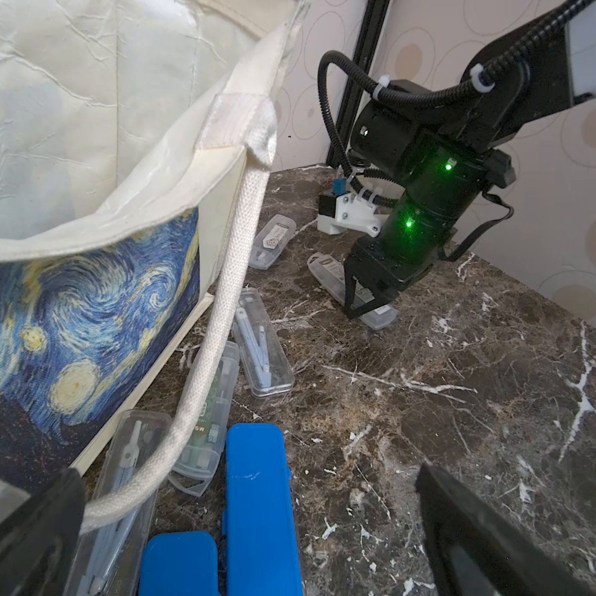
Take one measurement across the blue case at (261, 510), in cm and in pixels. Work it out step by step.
Real size ≈ 5.1 cm
Edges: (225, 513), (292, 508)
Apparent size = √((292 − 225)² + (513 − 508)²) = 67 px
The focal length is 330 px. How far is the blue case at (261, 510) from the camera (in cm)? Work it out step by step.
Distance from the camera = focal length × real size ÷ apparent size = 330 × 5.1 ÷ 67 = 25.1 cm
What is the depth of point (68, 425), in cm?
19.2
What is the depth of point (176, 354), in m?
0.358
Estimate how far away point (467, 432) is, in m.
0.334
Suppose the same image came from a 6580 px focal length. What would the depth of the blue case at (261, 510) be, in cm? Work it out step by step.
Distance from the camera = focal length × real size ÷ apparent size = 6580 × 5.1 ÷ 67 = 500.9 cm
